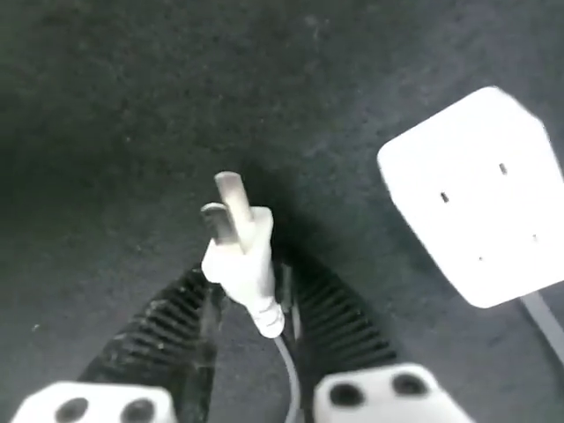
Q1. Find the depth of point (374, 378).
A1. Close to 0.08 meters.

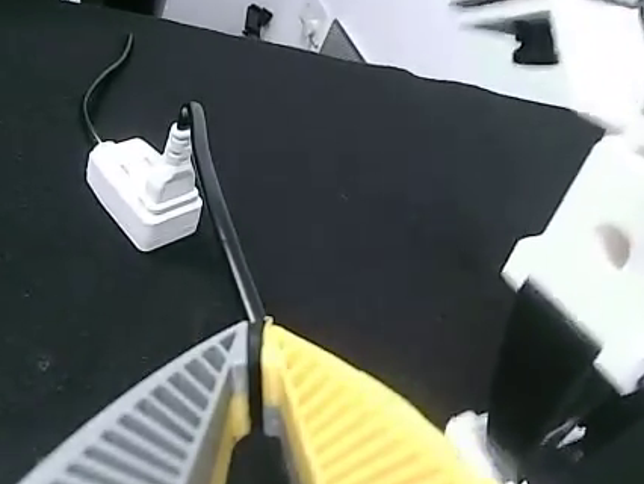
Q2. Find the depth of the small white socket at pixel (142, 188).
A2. Close to 0.27 meters.

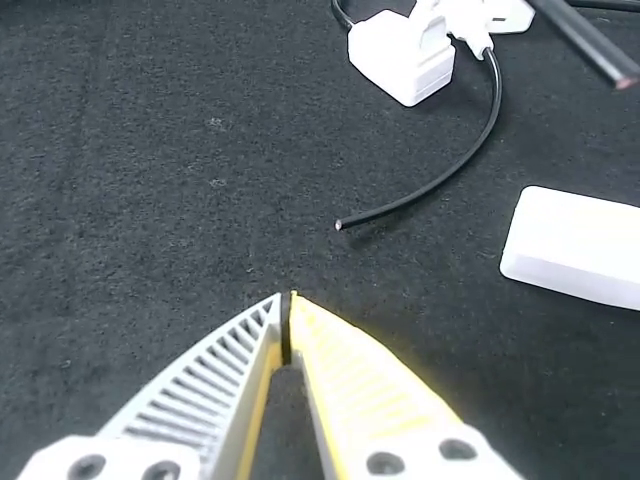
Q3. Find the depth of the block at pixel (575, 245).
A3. Close to 0.14 meters.

